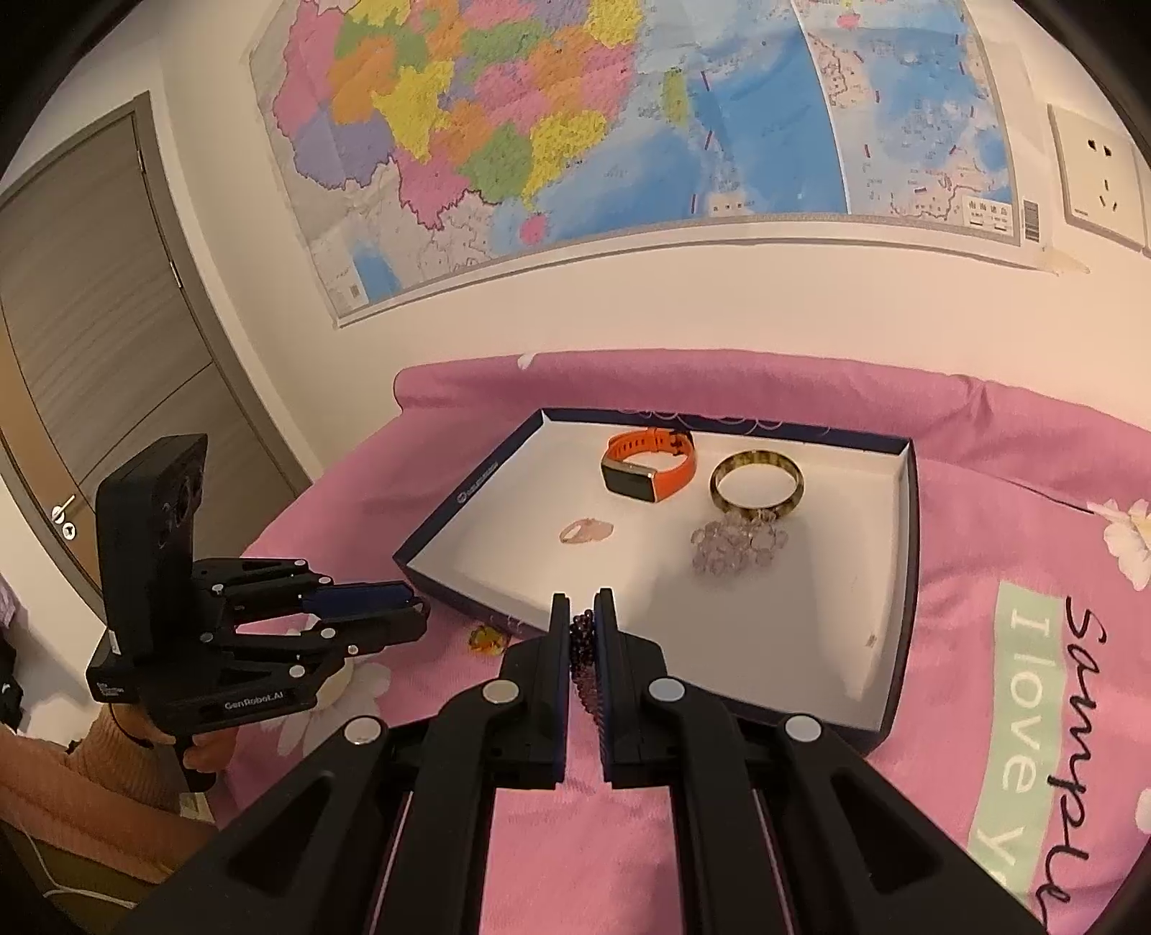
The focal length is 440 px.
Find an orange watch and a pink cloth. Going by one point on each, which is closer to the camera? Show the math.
Orange watch: at (637, 482), depth ~ 28.6 cm
Pink cloth: at (581, 858), depth ~ 13.9 cm
Comparison: 13.9 < 28.6
Answer: pink cloth
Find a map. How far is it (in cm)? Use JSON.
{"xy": [441, 137], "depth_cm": 32.4}
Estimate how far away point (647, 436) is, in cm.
32.7
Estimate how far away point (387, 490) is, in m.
0.42
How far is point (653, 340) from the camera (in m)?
0.38
